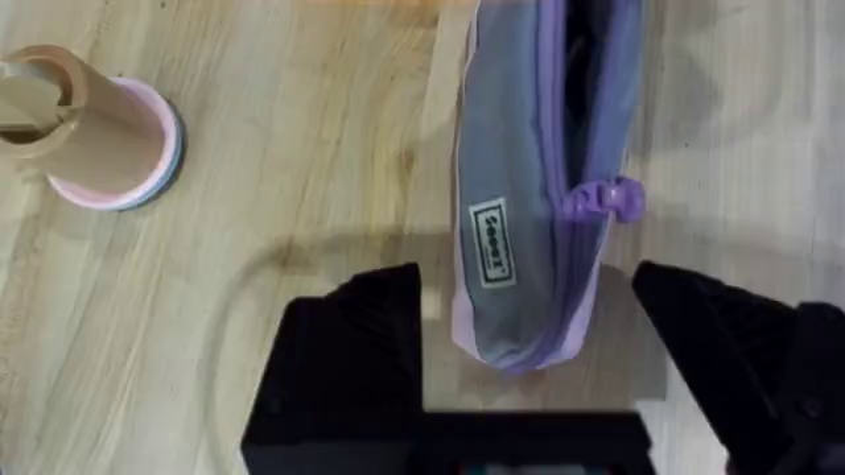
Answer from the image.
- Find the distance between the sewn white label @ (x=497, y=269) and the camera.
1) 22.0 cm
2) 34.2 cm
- 1
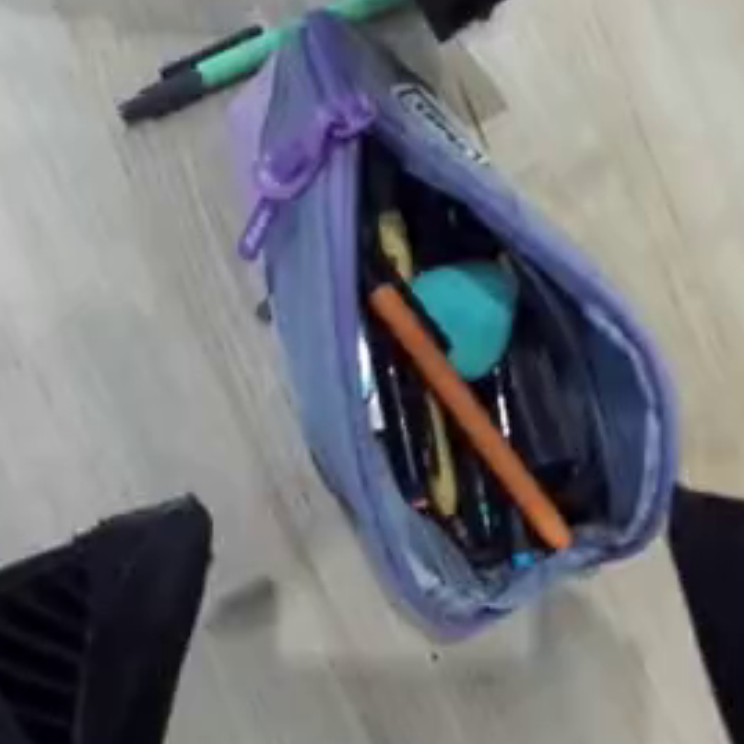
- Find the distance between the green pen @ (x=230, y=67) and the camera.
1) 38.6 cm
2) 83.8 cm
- 1
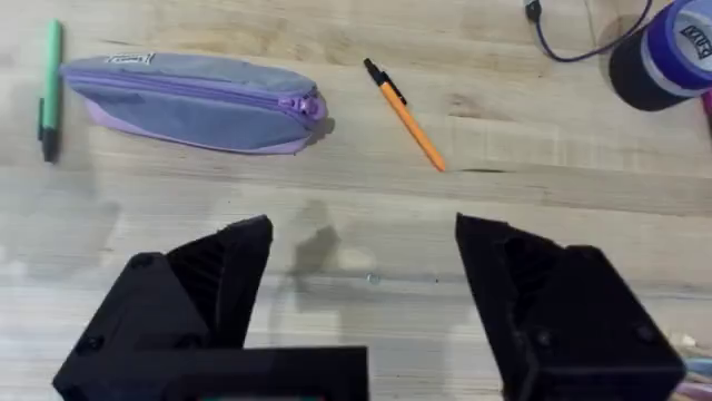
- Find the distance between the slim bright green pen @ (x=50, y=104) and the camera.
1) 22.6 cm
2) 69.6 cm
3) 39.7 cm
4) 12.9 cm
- 3
